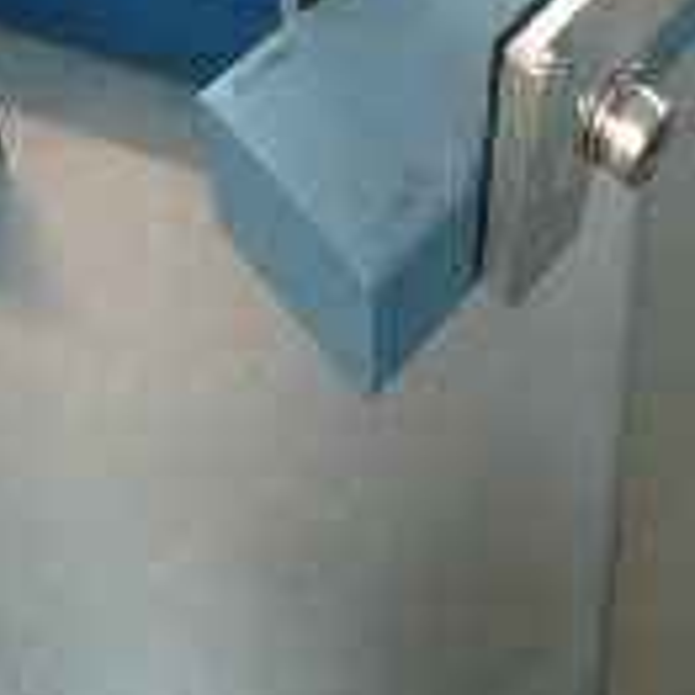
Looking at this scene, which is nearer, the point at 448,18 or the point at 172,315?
the point at 448,18

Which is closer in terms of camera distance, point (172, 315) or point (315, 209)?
point (315, 209)

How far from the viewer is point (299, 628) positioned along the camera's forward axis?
250 millimetres

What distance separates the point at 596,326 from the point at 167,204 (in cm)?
16.4

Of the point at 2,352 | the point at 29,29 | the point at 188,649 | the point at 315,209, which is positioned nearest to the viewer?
the point at 315,209

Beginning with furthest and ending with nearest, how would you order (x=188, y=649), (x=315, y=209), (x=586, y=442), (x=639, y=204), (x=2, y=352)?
(x=639, y=204) > (x=2, y=352) > (x=586, y=442) > (x=188, y=649) > (x=315, y=209)

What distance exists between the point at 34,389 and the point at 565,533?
0.591ft

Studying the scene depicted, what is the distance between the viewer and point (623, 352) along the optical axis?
286 millimetres

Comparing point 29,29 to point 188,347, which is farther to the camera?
point 29,29

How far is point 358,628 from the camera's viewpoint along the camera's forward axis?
24.9cm

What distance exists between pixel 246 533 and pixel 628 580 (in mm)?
116

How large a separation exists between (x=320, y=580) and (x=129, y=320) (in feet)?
0.330

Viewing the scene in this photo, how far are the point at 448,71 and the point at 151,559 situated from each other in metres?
0.172

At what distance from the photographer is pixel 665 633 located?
8.77 inches

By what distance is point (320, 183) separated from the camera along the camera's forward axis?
120 mm

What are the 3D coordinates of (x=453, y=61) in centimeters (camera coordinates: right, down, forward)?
(1.7, -3.4, 13.0)

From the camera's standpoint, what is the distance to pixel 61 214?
0.318 m

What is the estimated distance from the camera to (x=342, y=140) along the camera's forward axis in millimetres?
123

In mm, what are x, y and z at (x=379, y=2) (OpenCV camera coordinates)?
(5, -43, 136)

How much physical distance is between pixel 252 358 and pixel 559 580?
0.382ft

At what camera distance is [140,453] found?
0.275 m

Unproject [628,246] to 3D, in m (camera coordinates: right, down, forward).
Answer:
(0.106, -0.029, 0.306)

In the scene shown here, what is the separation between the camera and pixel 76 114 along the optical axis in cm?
34.1
